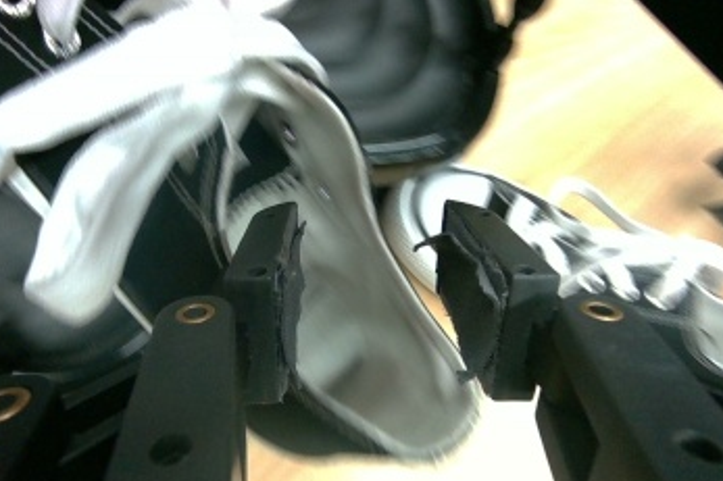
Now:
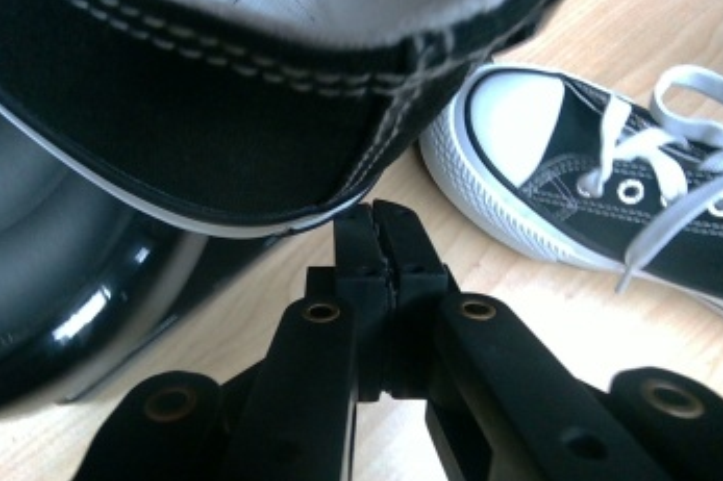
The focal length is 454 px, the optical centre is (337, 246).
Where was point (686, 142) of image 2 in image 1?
[570, 234]
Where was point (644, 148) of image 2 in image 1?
[540, 236]
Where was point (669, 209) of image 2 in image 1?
hidden
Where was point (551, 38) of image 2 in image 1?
[489, 137]
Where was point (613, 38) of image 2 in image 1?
[538, 140]
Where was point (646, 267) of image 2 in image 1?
hidden
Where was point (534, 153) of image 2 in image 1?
hidden
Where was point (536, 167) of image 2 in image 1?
hidden
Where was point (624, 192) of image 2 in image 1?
hidden
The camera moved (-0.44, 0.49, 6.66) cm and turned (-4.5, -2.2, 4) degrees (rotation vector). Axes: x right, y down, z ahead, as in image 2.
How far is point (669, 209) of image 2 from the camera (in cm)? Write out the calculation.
In image 1: hidden, so can't triangulate
Estimated depth: about 17.7 cm
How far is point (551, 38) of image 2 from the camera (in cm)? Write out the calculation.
In image 1: (489, 137)
Lens distortion: small
Corrected for the turn = (489, 137) rotated by (4.5, 2.2, -4) degrees = (503, 85)
Shift in x = 503 - 551 = -48 px
Pixels from centre = 503 - 337 = 166 px
Depth = (focal length * move right - pixels from centre * move ahead) / shift = (454 * (-0.44) - 166 * 6.66) / (-48) = (-199.76 - 1105.56) / (-48) = -1305.32 / (-48) = 27.2 cm
